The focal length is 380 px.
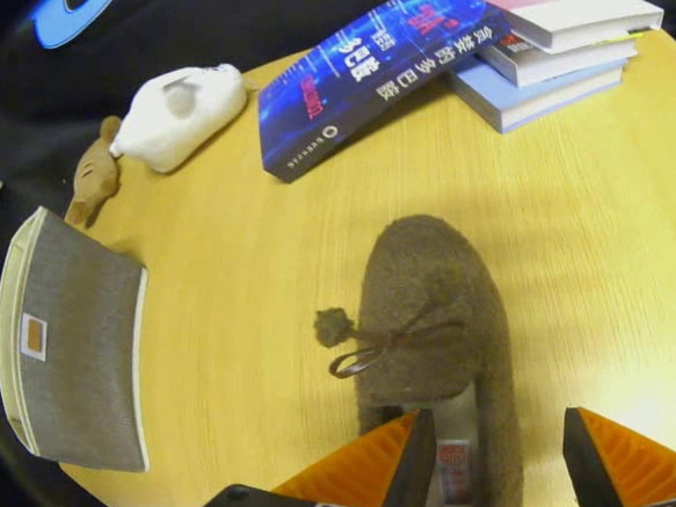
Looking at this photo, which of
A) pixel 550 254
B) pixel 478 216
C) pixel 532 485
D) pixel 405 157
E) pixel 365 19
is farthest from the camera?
pixel 365 19

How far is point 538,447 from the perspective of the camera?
0.184 metres

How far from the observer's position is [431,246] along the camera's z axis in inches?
8.24

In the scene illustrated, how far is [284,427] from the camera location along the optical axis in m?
0.277

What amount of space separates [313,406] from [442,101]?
0.337 meters

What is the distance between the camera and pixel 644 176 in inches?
8.63

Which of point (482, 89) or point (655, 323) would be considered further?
point (482, 89)

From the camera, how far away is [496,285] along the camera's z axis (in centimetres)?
24.2

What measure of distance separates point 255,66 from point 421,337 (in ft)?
2.254

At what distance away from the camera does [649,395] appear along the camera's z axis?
161 mm

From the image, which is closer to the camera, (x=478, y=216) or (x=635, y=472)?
(x=635, y=472)

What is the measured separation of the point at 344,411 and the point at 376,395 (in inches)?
4.10

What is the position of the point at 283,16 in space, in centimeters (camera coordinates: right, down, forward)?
(-15.2, -45.7, 54.7)

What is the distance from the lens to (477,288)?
0.188 meters

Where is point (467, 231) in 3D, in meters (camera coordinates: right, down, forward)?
(0.096, -0.019, 0.271)

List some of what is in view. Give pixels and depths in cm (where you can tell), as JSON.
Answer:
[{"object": "white plush toy", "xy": [180, 111]}, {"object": "small brown toy", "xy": [94, 176]}, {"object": "blue book", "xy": [369, 77], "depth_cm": 31.0}, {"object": "brown fuzzy shoe", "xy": [433, 320], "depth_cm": 18.1}, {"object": "grey fabric box", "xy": [73, 343]}]

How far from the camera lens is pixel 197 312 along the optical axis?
377 millimetres

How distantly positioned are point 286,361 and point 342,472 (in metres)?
0.204
